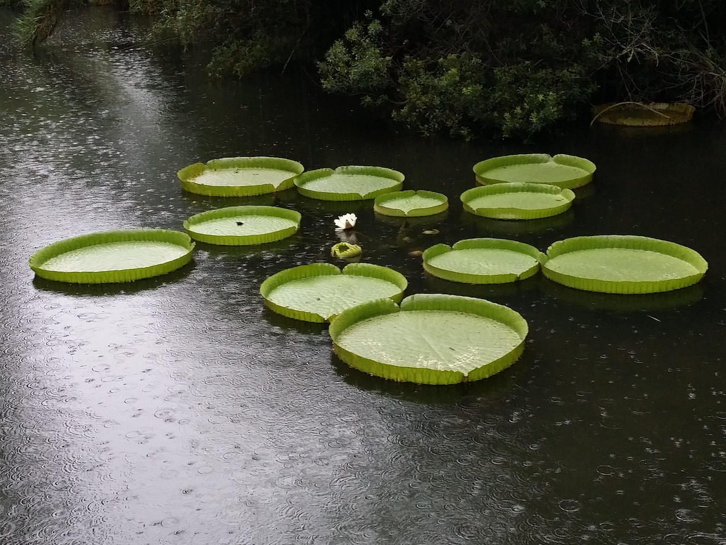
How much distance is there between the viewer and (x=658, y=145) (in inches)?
280

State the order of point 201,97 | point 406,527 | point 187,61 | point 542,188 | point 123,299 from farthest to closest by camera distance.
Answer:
point 187,61
point 201,97
point 542,188
point 123,299
point 406,527

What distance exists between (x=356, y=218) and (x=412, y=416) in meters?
2.35

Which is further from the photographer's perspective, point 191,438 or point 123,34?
point 123,34

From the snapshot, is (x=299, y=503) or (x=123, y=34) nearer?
(x=299, y=503)

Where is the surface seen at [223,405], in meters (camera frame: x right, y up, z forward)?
(-0.57, -0.55, 3.42)

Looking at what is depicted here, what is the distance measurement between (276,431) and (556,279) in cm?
191

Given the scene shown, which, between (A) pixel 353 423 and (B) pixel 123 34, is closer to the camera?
(A) pixel 353 423

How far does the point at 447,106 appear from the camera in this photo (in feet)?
24.9

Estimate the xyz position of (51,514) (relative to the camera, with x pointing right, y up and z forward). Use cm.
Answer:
(-105, -82, 281)

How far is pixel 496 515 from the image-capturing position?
2726 mm

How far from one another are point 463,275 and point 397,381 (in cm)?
107

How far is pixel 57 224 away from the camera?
5579 mm

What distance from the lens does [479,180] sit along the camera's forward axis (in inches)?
246

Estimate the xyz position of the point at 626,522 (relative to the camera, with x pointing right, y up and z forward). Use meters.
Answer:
(0.84, -0.80, 2.67)

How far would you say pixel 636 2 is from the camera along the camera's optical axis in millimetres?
7638

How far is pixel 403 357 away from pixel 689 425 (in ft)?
3.82

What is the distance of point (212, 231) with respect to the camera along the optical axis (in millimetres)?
5251

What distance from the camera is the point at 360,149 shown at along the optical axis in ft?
23.9

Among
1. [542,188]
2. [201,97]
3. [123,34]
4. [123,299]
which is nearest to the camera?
[123,299]

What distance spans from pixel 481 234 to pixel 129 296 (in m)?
2.17

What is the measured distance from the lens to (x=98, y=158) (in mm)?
7164

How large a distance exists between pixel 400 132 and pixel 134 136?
98.7 inches
